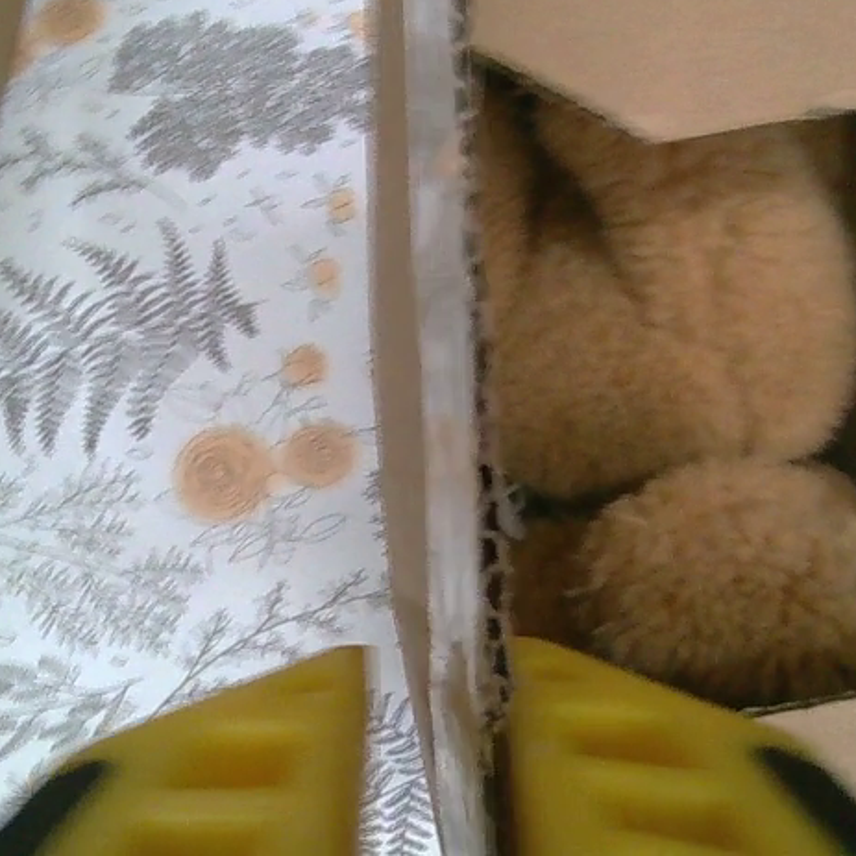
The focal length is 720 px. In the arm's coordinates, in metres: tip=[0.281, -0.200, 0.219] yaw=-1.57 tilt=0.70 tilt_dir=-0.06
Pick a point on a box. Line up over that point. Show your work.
Box: at (679, 52)
Going straight down, the gripper lands at: (403, 622)
Error right in the image ≈ 0.046 m
Error up in the image ≈ 0.102 m
Image right, in the arm's axes = (cos(yaw), sin(yaw)) = (cos(-1.57), sin(-1.57)) = (0.001, -1.000)
Image up, in the arm's axes = (-sin(yaw), cos(yaw)) = (1.000, 0.001)
Move = error right · image right + error up · image up = 0.046 · (0.001, -1.000) + 0.102 · (1.000, 0.001) = (0.102, -0.046) m
Goal = tip + move = (0.281, -0.200) + (0.102, -0.046) = (0.383, -0.246) m
Distance to move = √(0.102² + (-0.046)²) = 0.112 m
Lined up before moving (within 0.02 m)? 0.112 ≥ 0.02, so no
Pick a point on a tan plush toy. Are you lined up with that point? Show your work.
Tan plush toy: at (675, 305)
Going straight down, the gripper lands at: (403, 622)
Error right in the image ≈ 0.060 m
Error up in the image ≈ 0.074 m
Image right, in the arm's axes = (cos(yaw), sin(yaw)) = (cos(-1.57), sin(-1.57)) = (0.001, -1.000)
Image up, in the arm's axes = (-sin(yaw), cos(yaw)) = (1.000, 0.001)
Move = error right · image right + error up · image up = 0.060 · (0.001, -1.000) + 0.074 · (1.000, 0.001) = (0.074, -0.060) m
Goal = tip + move = (0.281, -0.200) + (0.074, -0.060) = (0.355, -0.260) m
Distance to move = √(0.074² + (-0.060)²) = 0.095 m
Lined up (within 0.02 m)? 0.095 ≥ 0.02, so no
